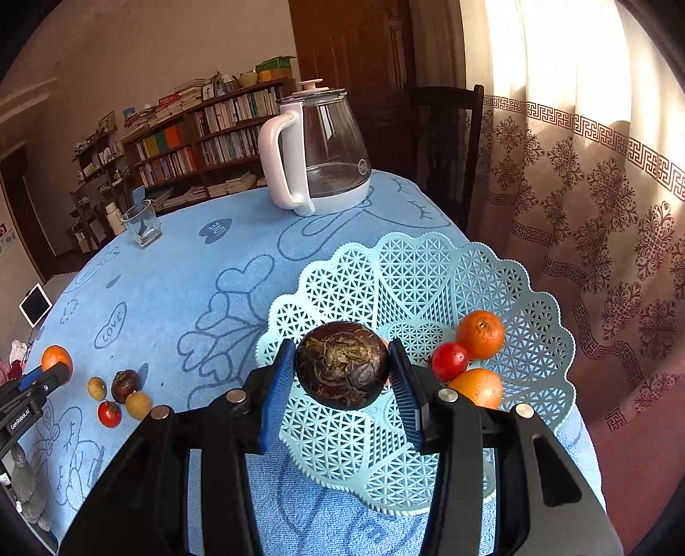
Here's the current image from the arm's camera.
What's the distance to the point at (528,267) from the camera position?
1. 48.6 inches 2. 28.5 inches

2. 28.5 inches

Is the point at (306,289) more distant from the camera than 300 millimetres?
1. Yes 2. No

2. No

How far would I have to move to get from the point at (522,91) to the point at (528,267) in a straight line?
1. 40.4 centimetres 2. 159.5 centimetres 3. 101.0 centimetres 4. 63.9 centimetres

4. 63.9 centimetres

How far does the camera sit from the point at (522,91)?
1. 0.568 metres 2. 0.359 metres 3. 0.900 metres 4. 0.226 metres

1. 0.568 metres

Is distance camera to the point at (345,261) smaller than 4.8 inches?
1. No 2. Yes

1. No

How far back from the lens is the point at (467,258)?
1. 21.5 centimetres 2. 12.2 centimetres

1. 21.5 centimetres

